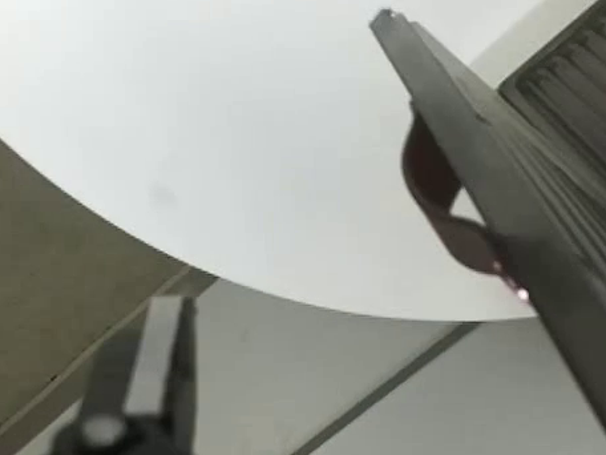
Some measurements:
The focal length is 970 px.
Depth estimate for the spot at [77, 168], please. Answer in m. approximately 0.661m
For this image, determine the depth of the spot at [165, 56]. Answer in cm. approximately 63.1cm
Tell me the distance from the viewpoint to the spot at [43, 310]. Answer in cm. approximately 157.6cm
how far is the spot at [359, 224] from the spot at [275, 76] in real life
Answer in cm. approximately 12.9cm
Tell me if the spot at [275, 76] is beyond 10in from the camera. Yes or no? yes
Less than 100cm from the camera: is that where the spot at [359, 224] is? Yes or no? yes
